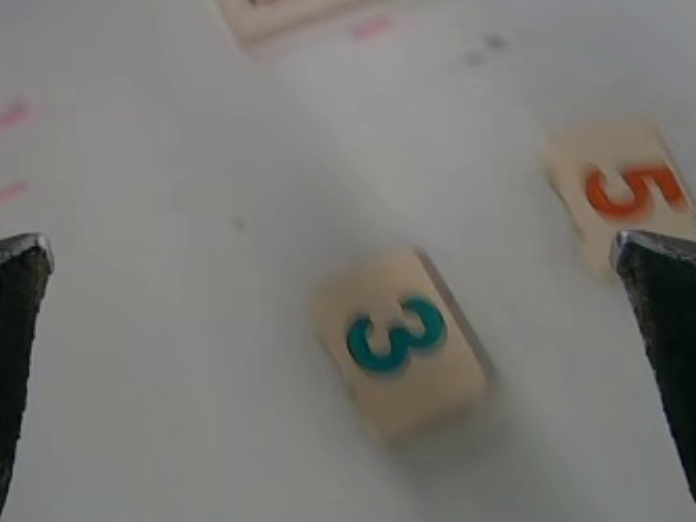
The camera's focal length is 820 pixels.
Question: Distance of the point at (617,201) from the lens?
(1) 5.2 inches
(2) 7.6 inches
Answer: (2)

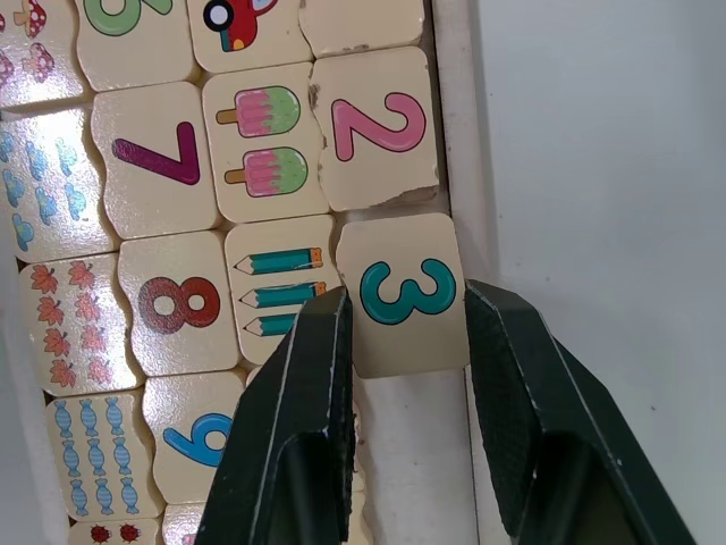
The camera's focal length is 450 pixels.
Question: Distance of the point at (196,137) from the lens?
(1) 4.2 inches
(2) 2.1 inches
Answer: (1)

